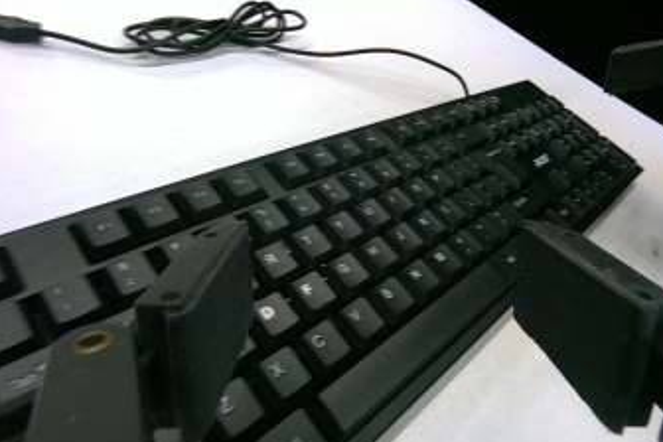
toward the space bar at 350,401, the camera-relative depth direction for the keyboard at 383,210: closer
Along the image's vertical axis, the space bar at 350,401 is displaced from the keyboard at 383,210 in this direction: down.
